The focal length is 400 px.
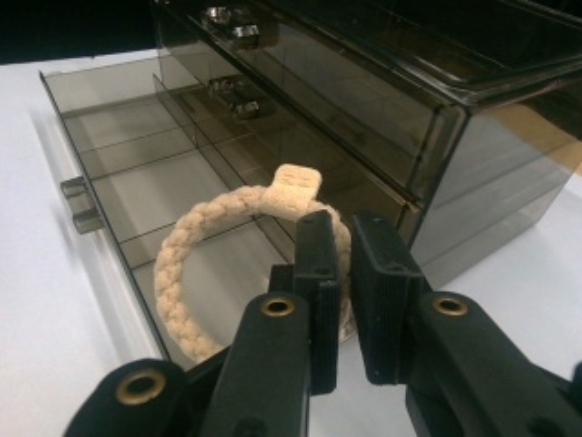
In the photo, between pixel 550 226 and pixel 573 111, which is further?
pixel 550 226

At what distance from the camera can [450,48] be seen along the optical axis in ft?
0.741

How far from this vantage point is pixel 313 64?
143 millimetres

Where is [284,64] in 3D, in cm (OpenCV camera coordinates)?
(-0.2, -6.2, 15.8)

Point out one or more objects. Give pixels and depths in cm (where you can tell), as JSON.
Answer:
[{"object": "bracelet", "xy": [206, 246]}, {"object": "drawer", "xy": [120, 153], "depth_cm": 23.9}]

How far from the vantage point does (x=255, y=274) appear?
0.185m

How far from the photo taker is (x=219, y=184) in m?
0.229

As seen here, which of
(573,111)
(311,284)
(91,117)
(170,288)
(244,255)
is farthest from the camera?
(91,117)

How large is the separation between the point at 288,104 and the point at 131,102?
164mm

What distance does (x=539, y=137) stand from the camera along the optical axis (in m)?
0.139

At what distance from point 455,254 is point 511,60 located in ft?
0.358

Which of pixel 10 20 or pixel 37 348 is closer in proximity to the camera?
pixel 37 348

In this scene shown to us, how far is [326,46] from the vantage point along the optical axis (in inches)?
5.29

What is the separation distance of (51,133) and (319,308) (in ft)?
0.820

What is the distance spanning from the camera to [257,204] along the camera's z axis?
9.5cm

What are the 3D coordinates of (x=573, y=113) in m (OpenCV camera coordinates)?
(0.107, -0.039, 0.146)

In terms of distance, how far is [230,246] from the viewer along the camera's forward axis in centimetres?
19.5

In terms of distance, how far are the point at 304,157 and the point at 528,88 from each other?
85mm
